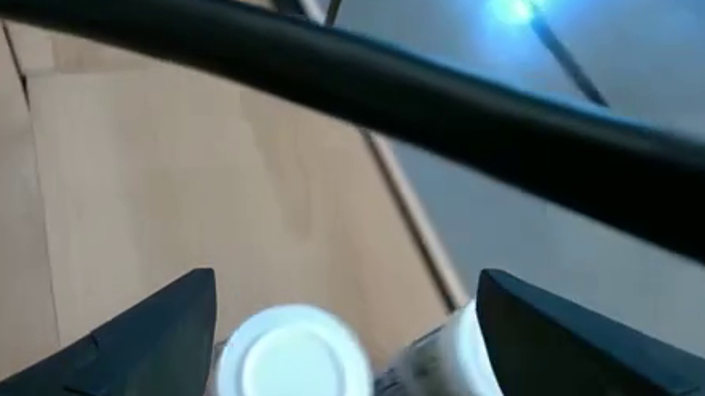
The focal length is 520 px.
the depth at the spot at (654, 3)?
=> It's roughly 2.50 m from the lens.
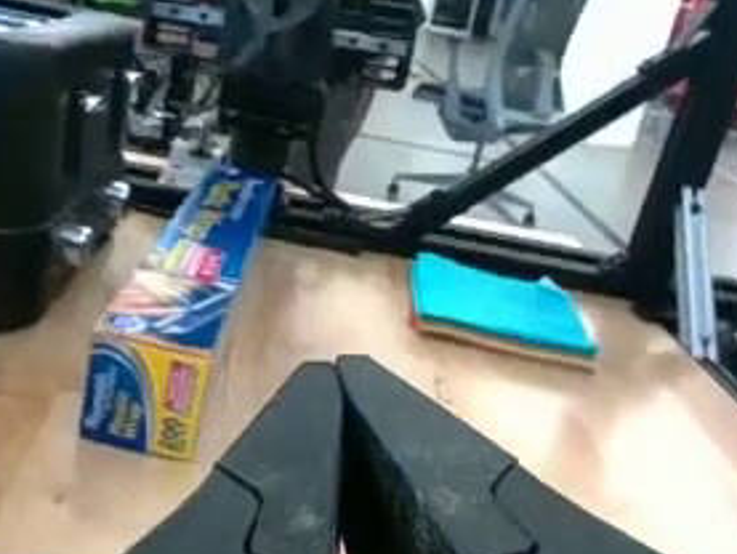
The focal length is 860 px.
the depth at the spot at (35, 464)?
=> It's roughly 0.38 m from the lens.
